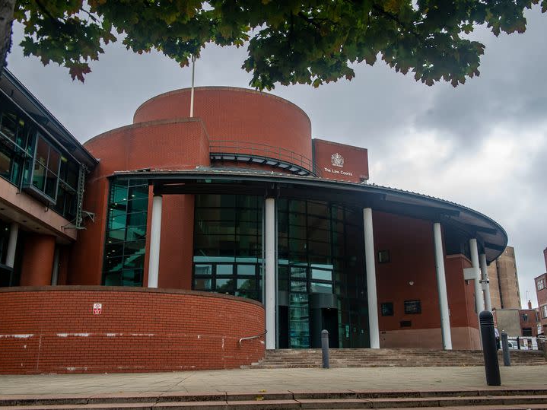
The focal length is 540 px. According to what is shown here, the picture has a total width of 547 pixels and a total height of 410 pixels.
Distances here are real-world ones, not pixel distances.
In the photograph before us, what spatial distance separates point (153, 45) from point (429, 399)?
19.9 ft

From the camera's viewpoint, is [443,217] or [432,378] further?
[443,217]

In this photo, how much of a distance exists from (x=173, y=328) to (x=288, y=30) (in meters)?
9.08

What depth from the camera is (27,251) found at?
24659mm

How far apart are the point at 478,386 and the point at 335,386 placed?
2.01m

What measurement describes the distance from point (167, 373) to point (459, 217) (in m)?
19.1

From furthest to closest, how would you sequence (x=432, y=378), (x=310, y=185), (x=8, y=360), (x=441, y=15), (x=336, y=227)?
(x=336, y=227) → (x=310, y=185) → (x=8, y=360) → (x=432, y=378) → (x=441, y=15)

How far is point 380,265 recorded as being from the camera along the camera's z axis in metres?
30.1

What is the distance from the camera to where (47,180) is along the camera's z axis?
23990 mm

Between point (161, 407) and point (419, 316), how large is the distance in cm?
2428

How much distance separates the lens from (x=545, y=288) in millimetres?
67771

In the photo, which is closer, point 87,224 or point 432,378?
point 432,378

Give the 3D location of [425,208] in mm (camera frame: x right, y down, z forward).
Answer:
(7339, 147, 25788)

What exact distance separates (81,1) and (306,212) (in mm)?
20406

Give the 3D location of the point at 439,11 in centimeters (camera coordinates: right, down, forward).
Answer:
(196, -229, 631)

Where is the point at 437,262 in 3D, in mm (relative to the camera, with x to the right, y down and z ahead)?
(7544, 2654, 24533)

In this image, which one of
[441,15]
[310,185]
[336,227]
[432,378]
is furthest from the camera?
[336,227]

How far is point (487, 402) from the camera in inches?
247

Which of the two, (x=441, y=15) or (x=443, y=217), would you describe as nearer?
(x=441, y=15)

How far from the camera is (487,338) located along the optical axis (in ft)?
25.8

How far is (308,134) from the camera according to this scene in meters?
33.3

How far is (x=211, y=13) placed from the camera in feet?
23.3

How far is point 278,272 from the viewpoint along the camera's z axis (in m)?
23.2
